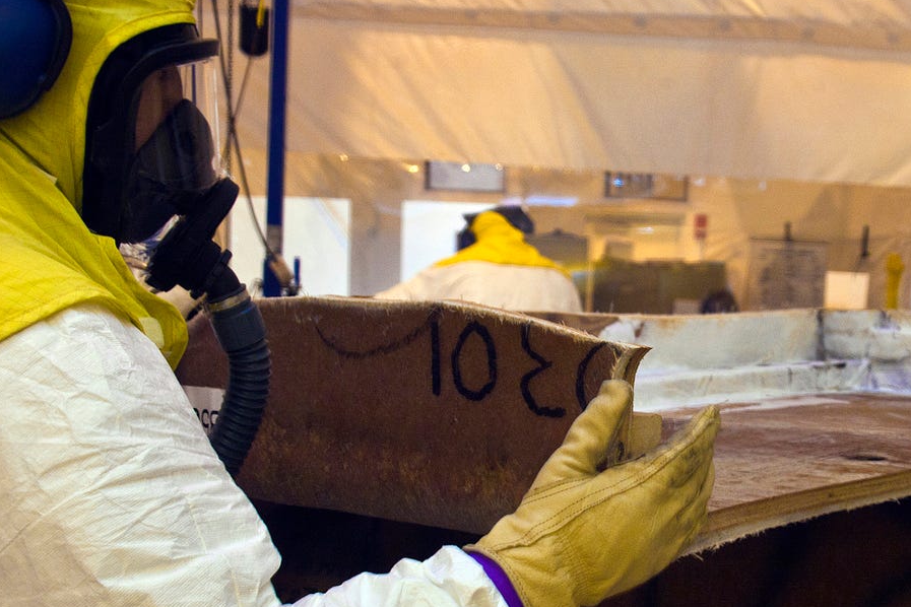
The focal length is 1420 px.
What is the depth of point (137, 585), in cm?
92.3
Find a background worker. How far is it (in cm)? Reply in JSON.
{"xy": [494, 269], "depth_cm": 344.0}
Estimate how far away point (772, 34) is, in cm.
418.0
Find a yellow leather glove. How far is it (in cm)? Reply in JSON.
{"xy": [602, 514], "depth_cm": 109.9}
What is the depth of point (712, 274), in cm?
438.7
